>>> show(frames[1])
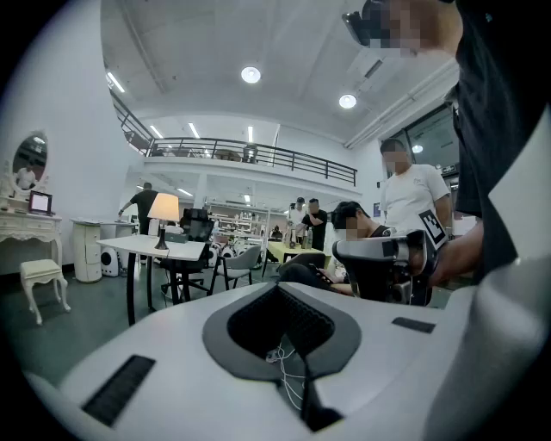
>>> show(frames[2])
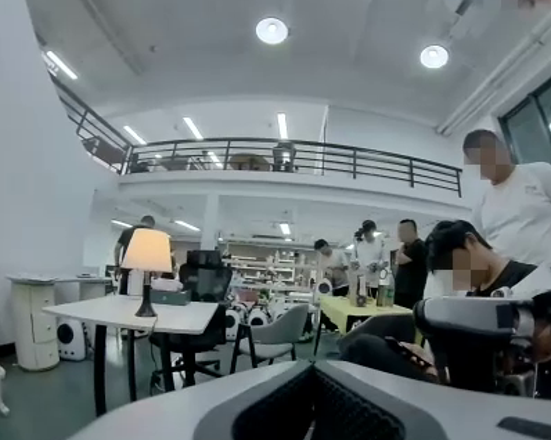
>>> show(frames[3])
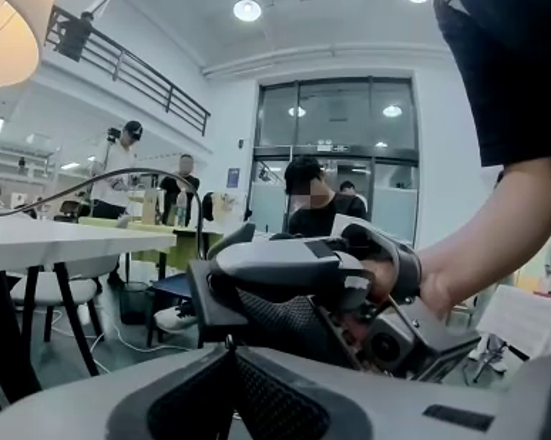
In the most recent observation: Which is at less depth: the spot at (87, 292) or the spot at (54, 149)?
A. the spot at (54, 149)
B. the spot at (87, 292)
B
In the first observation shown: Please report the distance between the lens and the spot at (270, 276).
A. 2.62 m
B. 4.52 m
A
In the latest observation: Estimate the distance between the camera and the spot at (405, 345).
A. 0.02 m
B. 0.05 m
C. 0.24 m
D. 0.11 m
D
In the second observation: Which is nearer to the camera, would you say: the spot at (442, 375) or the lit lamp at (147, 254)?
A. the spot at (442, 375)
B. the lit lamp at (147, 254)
A
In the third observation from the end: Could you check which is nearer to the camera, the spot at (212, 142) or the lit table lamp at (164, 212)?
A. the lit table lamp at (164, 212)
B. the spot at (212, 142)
A
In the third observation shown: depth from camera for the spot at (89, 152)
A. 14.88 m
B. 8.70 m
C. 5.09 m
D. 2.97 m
D
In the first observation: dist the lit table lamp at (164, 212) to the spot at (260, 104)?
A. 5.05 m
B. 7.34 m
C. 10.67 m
A
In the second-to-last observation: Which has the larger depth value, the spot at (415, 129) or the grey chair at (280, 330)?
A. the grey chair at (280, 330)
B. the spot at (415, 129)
B
